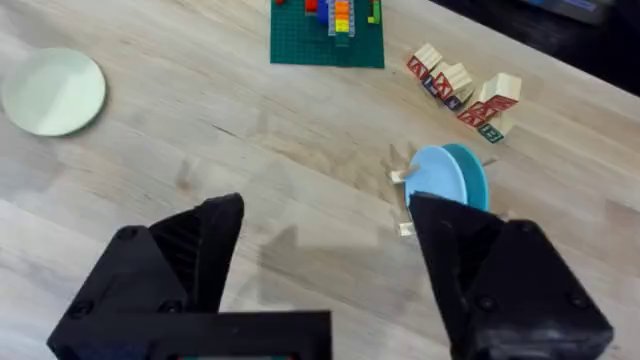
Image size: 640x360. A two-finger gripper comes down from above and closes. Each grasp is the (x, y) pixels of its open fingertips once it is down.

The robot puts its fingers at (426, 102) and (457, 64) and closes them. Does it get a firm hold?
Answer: Yes

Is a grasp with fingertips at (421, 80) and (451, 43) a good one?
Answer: No

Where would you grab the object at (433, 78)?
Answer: [[481, 73], [515, 109]]

